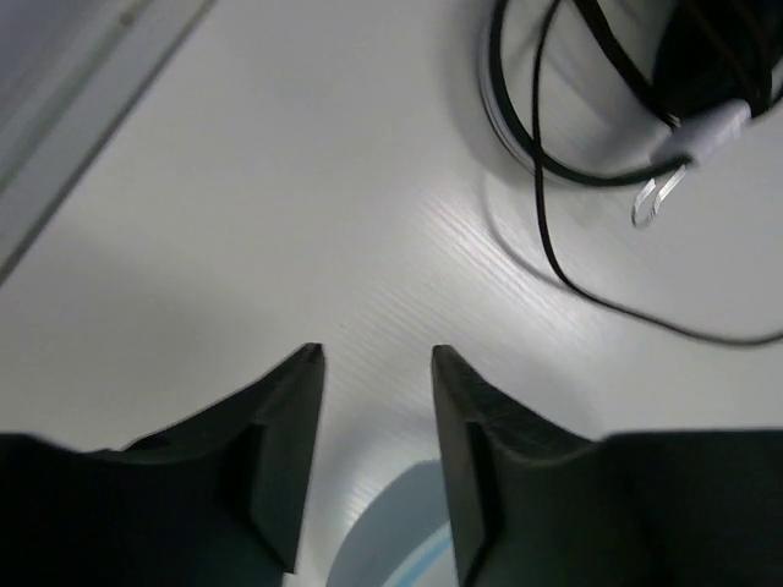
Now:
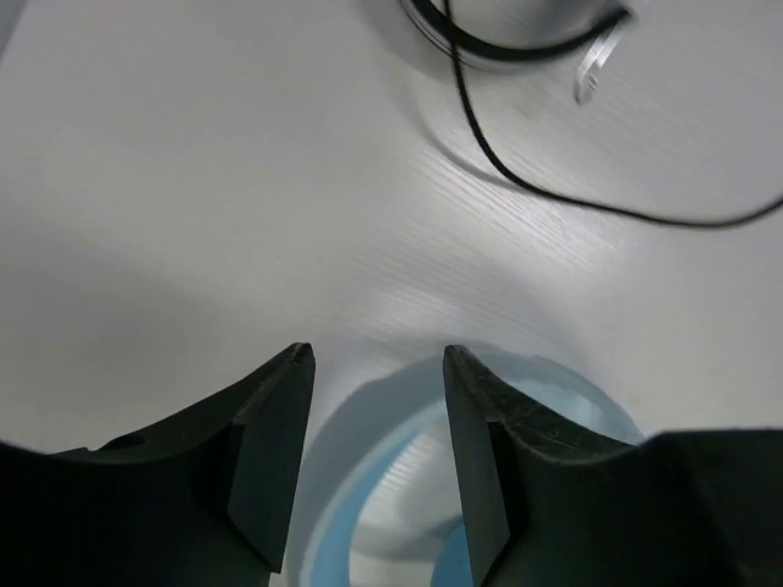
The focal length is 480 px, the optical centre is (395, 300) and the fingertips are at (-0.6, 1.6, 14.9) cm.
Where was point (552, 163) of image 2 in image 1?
[600, 270]
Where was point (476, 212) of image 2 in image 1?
[527, 306]
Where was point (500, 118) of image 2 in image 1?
[559, 222]
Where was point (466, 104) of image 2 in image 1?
[540, 210]
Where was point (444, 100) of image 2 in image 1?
[512, 203]
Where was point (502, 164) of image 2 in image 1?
[558, 268]
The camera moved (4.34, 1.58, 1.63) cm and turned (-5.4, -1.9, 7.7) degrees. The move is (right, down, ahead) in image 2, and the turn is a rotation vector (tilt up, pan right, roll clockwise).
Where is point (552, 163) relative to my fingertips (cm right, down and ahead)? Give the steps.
In image 1: (600, 270)
Lens distortion: small
Without the rotation = (600, 270) rotated by (5.4, 1.9, -7.7) degrees = (613, 194)
Disparity in x = 613 - 552 = 61 px
Pixels from centre = 613 - 395 = 218 px
Depth = (focal length * move right - pixels from centre * move ahead) / disparity = (480 * 4.34 - 218 * 1.63) / 61 = (2083.2 - 355.34) / 61 = 1727.86 / 61 = 28.3 cm
Right of the camera = (x - centre x) * depth / focal length = (552 - 395) * 28.3 / 480 = 9.3 cm
Down from the camera = (y - centre y) * depth / focal length = (163 - 300) * 28.3 / 480 = -8.1 cm
Offset = (right, down, depth) - fingertips = (9.3, -8.1, 28.3) - (-0.6, 1.6, 14.9) = (9.9, -9.7, 13.4) cm
Between the fingers? no
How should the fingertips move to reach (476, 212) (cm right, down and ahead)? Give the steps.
In image 1: (527, 306)
Lens distortion: small
Without the rotation = (527, 306) rotated by (5.4, 1.9, -7.7) degrees = (542, 242)
Disparity in x = 542 - 476 = 66 px
Pixels from centre = 542 - 395 = 147 px
Depth = (focal length * move right - pixels from centre * move ahead) / disparity = (480 * 4.34 - 147 * 1.63) / 66 = (2083.2 - 239.61) / 66 = 1843.59 / 66 = 27.9 cm
Right of the camera = (x - centre x) * depth / focal length = (476 - 395) * 27.9 / 480 = 4.7 cm
Down from the camera = (y - centre y) * depth / focal length = (212 - 300) * 27.9 / 480 = -5.1 cm
Offset = (right, down, depth) - fingertips = (4.7, -5.1, 27.9) - (-0.6, 1.6, 14.9) = (5.3, -6.7, 13.0) cm
Between the fingers? no
